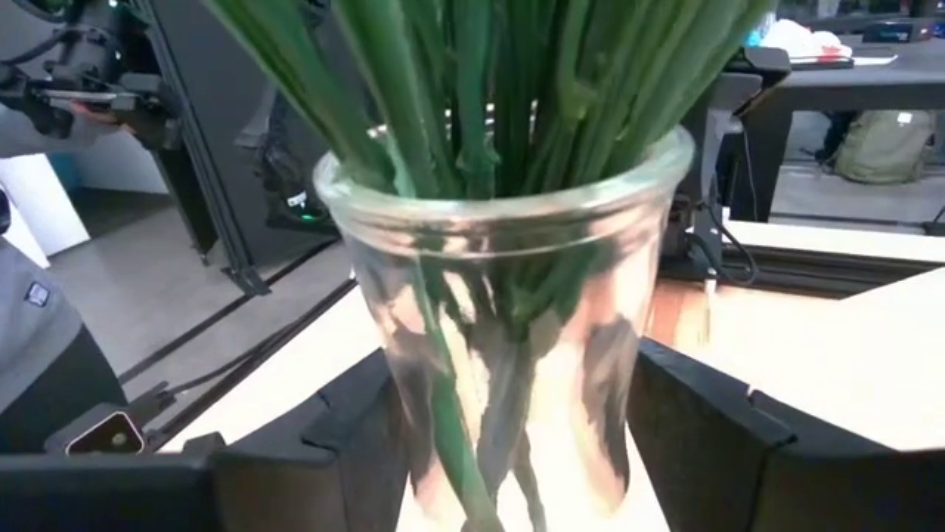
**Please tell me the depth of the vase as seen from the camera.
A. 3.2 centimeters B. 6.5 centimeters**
B.

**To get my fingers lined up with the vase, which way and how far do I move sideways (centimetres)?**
Left: 0.7 centimeters

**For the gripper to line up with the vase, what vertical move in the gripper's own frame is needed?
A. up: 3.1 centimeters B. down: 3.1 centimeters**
A.

